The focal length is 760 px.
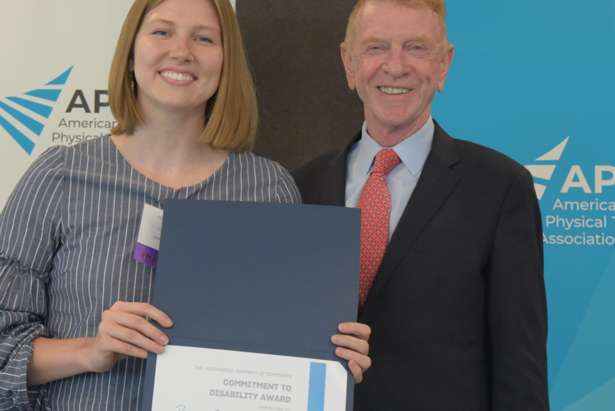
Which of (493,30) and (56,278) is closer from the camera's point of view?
(56,278)

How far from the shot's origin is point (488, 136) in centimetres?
369

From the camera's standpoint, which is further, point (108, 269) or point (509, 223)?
point (509, 223)

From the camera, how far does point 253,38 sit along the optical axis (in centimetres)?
394

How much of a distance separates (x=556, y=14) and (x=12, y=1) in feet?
8.54

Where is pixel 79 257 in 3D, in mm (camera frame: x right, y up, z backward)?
(-483, -111, -1573)

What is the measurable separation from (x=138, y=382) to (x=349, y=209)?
0.56 meters

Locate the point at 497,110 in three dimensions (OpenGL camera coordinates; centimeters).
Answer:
(89, 45, -369)

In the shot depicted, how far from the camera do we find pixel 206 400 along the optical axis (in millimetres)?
1423

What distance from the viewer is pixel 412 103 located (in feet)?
6.69

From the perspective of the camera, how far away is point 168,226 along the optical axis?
1.47 meters

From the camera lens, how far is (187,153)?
174cm

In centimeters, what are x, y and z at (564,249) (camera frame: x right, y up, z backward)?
(117, -20, -364)

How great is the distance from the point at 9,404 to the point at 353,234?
0.80 meters

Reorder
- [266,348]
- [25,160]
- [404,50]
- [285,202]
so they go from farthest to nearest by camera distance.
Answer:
1. [25,160]
2. [404,50]
3. [285,202]
4. [266,348]

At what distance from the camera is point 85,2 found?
3.60 meters

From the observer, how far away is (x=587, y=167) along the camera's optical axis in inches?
144

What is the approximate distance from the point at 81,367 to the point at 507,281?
3.25 ft

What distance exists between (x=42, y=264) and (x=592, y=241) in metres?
2.77

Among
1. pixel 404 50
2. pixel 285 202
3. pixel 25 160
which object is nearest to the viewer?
pixel 285 202

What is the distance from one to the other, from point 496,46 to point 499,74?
137 mm

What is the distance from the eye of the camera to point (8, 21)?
140 inches

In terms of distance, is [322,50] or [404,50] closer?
[404,50]
